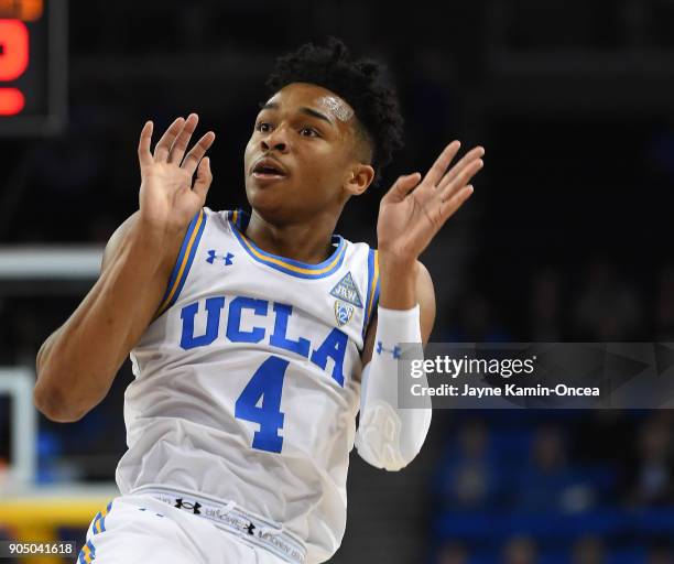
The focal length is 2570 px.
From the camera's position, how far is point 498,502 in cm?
1756

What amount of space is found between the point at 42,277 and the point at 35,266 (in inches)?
7.1

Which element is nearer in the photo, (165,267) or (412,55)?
(165,267)

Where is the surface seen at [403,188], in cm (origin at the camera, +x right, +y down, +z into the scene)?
(17, -23, 642)

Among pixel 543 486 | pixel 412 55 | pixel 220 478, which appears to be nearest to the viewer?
pixel 220 478

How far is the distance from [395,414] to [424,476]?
1239 cm

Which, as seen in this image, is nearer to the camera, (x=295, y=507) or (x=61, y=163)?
(x=295, y=507)

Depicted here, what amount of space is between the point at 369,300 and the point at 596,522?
10071 millimetres

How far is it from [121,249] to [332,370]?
77 centimetres

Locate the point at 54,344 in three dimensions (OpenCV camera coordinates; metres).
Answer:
(-0.68, 0.15, 6.15)

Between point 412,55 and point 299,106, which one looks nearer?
point 299,106

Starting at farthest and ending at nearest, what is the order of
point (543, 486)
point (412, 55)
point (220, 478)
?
point (412, 55) → point (543, 486) → point (220, 478)

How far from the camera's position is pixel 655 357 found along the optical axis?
8578 mm

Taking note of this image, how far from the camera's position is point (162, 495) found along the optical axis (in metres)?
6.33

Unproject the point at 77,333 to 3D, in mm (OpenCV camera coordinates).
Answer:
(-610, 121, 6039)

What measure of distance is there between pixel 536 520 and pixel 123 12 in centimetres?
777

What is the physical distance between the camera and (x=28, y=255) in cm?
1158

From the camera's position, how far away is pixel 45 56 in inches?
367

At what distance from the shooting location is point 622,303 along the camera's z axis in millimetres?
19594

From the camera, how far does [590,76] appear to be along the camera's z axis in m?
23.8

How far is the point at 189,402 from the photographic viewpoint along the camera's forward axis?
6.44m

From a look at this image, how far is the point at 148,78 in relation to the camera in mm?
22484

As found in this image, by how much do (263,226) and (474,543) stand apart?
1040cm
